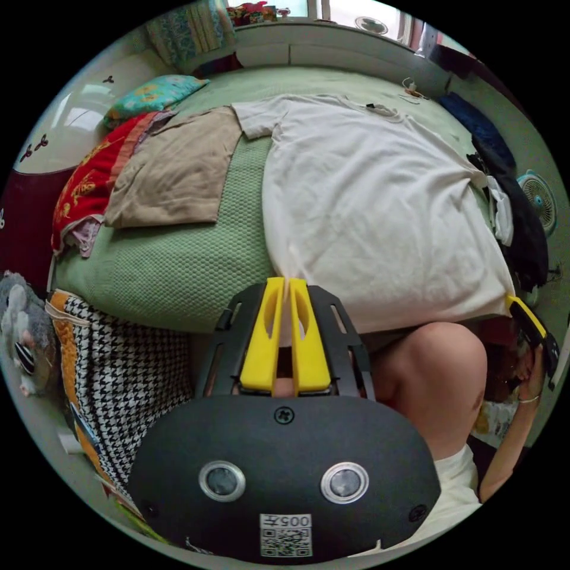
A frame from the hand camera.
* **the surface at [357, 199] depth from viewpoint (millimeters):** 232
* **the surface at [391, 233] camera distance (millimeters):** 222
* **the surface at [361, 319] camera range (millimeters):** 240
* **distance the surface at [391, 233] to the surface at [154, 274] (millimeters):** 399
* **distance between the surface at [154, 227] and the surface at [357, 199] (millimeters):** 373
* **the surface at [154, 227] depth (from camera) (millimeters):** 249
* **depth of the surface at [154, 274] (millimeters):** 236
* **the surface at [327, 202] depth value (millimeters):** 235
